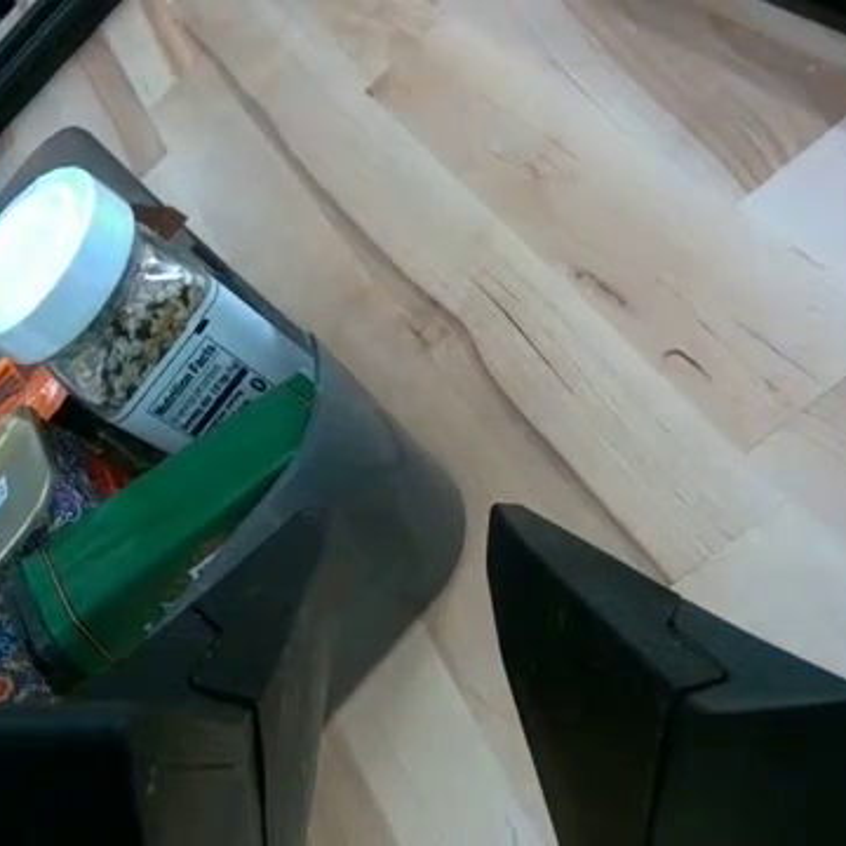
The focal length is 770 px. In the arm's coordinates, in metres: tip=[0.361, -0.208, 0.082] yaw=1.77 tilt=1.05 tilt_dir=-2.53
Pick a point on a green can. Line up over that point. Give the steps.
Green can: pixel (156, 529)
Going straight down, the gripper lands at: (617, 671)
Offset right in the image ≈ -0.064 m
Offset up in the image ≈ 0.021 m
Image right, in the arm's axes = (cos(yaw), sin(yaw)) = (cos(1.77), sin(1.77)) = (-0.198, 0.980)
Image up, in the arm's axes = (-sin(yaw), cos(yaw)) = (-0.980, -0.198)
Move = offset right · image right + offset up · image up = -0.064 · (-0.198, 0.980) + 0.021 · (-0.980, -0.198) = (-0.008, -0.067) m
Target = tip + move = (0.361, -0.208) + (-0.008, -0.067) = (0.353, -0.275) m
Distance to move = √((-0.008)² + (-0.067)²) = 0.067 m
Lined up before the move (within 0.02 m)? 0.067 ≥ 0.02, so no
